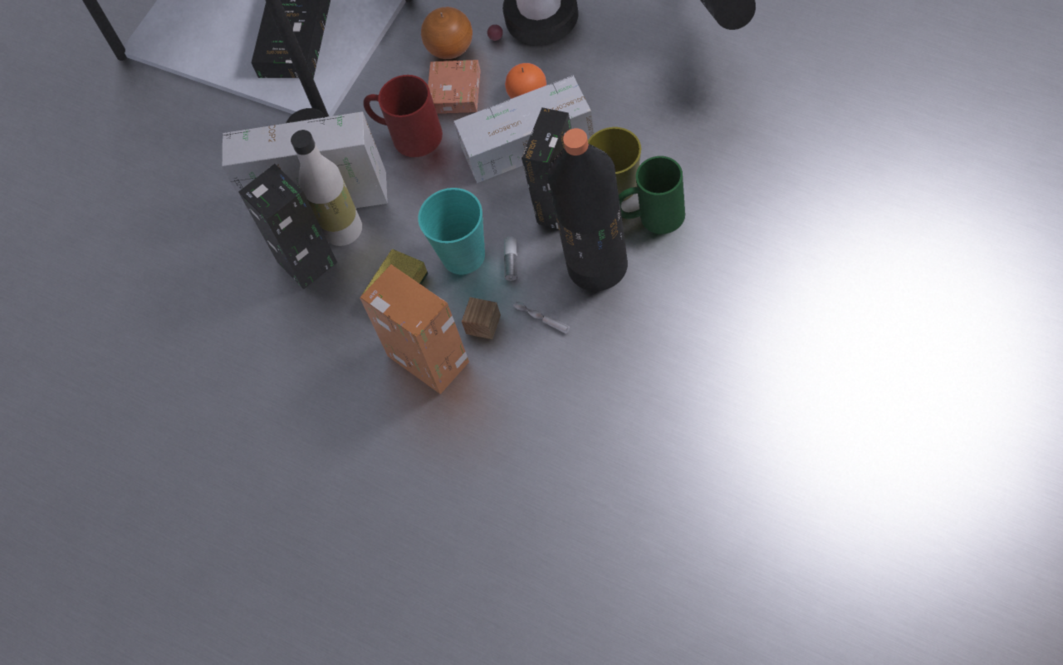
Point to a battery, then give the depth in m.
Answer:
(510, 258), 2.087 m

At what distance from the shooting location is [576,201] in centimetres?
186.2

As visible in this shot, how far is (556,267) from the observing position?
6.863 ft

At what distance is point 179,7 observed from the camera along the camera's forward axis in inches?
94.86

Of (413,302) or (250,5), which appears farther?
(250,5)

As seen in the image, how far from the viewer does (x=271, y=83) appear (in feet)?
7.569

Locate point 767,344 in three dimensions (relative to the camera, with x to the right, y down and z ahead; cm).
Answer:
(32.5, 1.7, 198.9)

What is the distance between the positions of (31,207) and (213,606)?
0.755 m

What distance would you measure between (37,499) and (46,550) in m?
0.081

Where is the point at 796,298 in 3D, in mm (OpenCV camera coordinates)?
(369, -48, 2018)

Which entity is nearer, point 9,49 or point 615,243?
point 615,243

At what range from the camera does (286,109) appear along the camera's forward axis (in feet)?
7.487

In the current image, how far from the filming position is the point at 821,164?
211.5 cm

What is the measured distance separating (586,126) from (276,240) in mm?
494

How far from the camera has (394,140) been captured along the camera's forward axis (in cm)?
219.7

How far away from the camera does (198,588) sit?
193.0cm

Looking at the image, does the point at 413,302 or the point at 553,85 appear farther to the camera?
the point at 553,85

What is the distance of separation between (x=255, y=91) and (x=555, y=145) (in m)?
0.585
